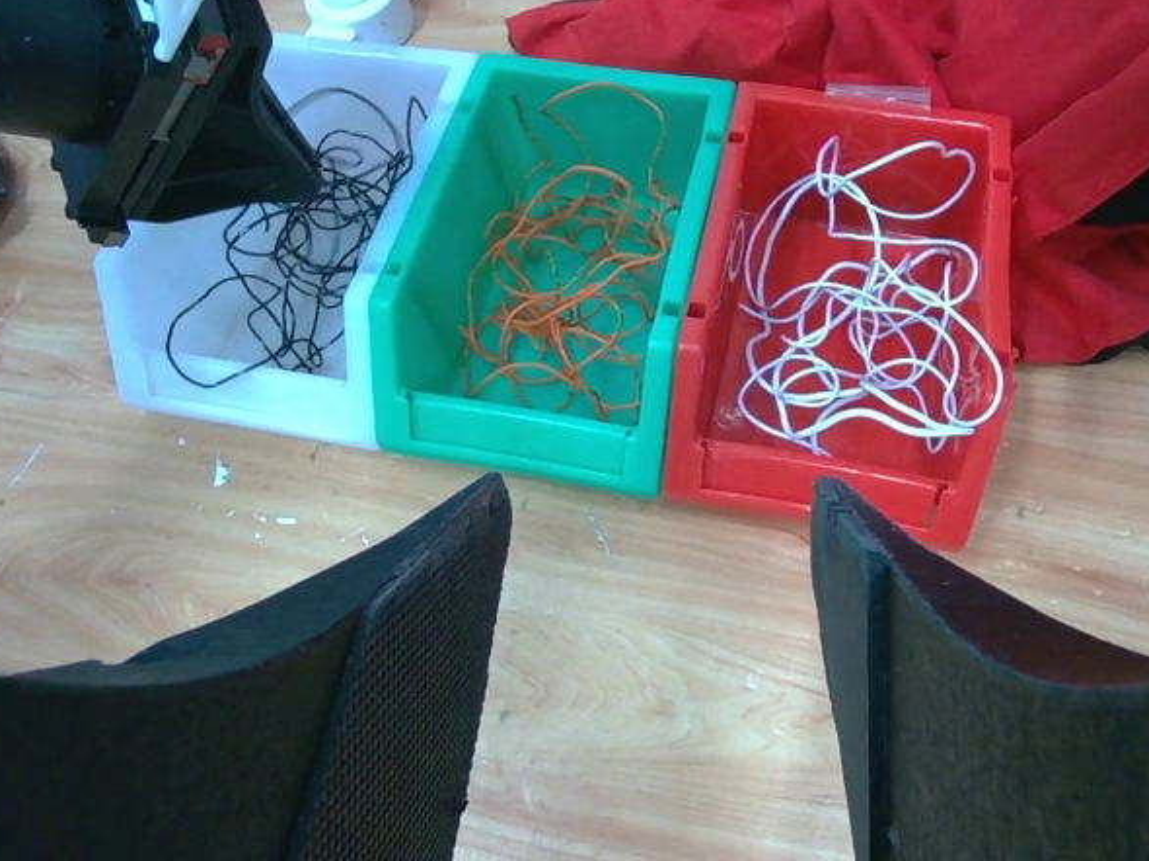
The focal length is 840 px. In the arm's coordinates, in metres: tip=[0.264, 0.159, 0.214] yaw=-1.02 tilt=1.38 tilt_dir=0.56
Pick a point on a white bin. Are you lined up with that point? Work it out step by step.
White bin: at (154, 271)
Spot straight below the gripper: (700, 697)
Error right in the picture: about -0.231 m
Error up in the picture: about 0.162 m
Picture right, in the arm's axes = (cos(yaw), sin(yaw)) = (cos(-1.02), sin(-1.02)) = (0.523, -0.852)
Picture up, in the arm's axes = (-sin(yaw), cos(yaw)) = (0.852, 0.523)
Move = error right * picture right + error up * picture up = -0.231 * (0.523, -0.852) + 0.162 * (0.852, 0.523) = (0.017, 0.282) m
Target = tip + move = (0.264, 0.159) + (0.017, 0.282) = (0.281, 0.441) m
Distance to move = sqrt(0.017^2 + 0.282^2) = 0.283 m
Lined up (within 0.02 m)? 0.283 >= 0.02, so no
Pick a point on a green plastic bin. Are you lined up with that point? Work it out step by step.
Green plastic bin: at (464, 417)
Spot straight below the gripper: (700, 697)
Error right in the picture: about -0.093 m
Error up in the picture: about 0.099 m
Picture right, in the arm's axes = (cos(yaw), sin(yaw)) = (cos(-1.02), sin(-1.02)) = (0.523, -0.852)
Picture up, in the arm's axes = (-sin(yaw), cos(yaw)) = (0.852, 0.523)
Move = error right * picture right + error up * picture up = -0.093 * (0.523, -0.852) + 0.099 * (0.852, 0.523) = (0.036, 0.131) m
Target = tip + move = (0.264, 0.159) + (0.036, 0.131) = (0.300, 0.290) m
Distance to move = sqrt(0.036^2 + 0.131^2) = 0.136 m
Lined up (within 0.02 m)? 0.136 >= 0.02, so no
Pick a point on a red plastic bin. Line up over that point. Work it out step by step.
Red plastic bin: at (735, 466)
Spot straight below the gripper: (700, 697)
Error right in the picture: about 0.015 m
Error up in the picture: about 0.078 m
Picture right, in the arm's axes = (cos(yaw), sin(yaw)) = (cos(-1.02), sin(-1.02)) = (0.523, -0.852)
Picture up, in the arm's axes = (-sin(yaw), cos(yaw)) = (0.852, 0.523)
Move = error right * picture right + error up * picture up = 0.015 * (0.523, -0.852) + 0.078 * (0.852, 0.523) = (0.074, 0.028) m
Target = tip + move = (0.264, 0.159) + (0.074, 0.028) = (0.338, 0.187) m
Distance to move = sqrt(0.074^2 + 0.028^2) = 0.079 m
Lined up before the move (within 0.02 m)? 0.079 >= 0.02, so no
